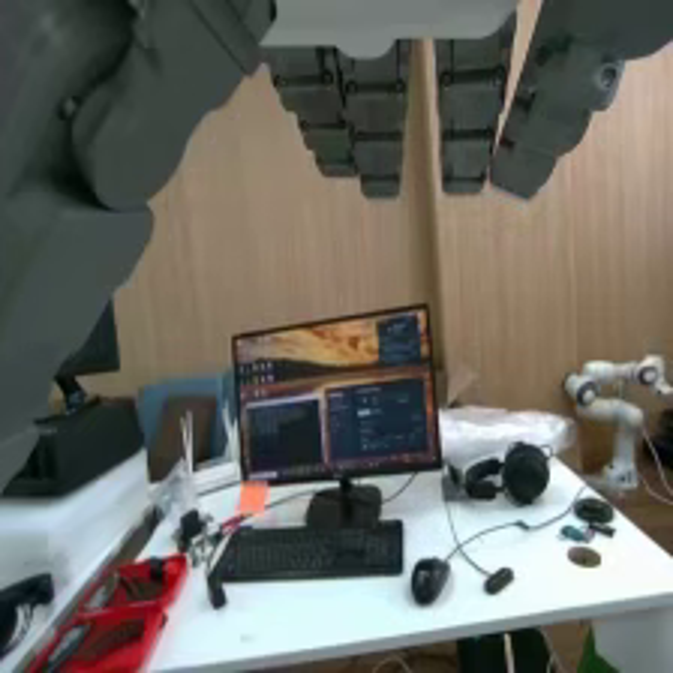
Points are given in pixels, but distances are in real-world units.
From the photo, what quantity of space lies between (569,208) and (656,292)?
0.735 metres

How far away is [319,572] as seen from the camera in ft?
2.853

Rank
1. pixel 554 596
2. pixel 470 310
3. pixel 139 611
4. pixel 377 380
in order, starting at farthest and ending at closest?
pixel 470 310 > pixel 377 380 > pixel 139 611 > pixel 554 596

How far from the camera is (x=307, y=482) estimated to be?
1.069 metres

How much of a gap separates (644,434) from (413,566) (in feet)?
8.255

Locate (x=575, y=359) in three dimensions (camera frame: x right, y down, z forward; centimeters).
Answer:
(141.7, 11.0, 247.2)

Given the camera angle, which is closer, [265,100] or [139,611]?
[139,611]

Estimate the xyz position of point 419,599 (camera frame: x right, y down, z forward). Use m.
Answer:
(0.145, 0.369, 0.758)

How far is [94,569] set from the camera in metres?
1.033

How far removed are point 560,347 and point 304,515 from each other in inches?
78.63

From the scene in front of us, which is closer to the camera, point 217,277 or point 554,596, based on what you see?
point 554,596

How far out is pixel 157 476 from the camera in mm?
2110

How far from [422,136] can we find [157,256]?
1812 millimetres

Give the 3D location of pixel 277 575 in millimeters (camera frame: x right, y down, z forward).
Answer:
(-136, 391, 884)

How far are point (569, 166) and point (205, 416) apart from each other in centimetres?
243.9

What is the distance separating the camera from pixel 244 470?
1.096 metres

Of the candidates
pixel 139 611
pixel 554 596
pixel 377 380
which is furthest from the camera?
pixel 377 380

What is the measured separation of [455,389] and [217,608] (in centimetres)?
137.3

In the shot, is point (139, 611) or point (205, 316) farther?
point (205, 316)

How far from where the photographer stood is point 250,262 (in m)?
2.676

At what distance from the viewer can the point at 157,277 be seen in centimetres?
269.0

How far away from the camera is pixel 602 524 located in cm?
87.7

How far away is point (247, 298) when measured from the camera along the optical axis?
8.817 ft
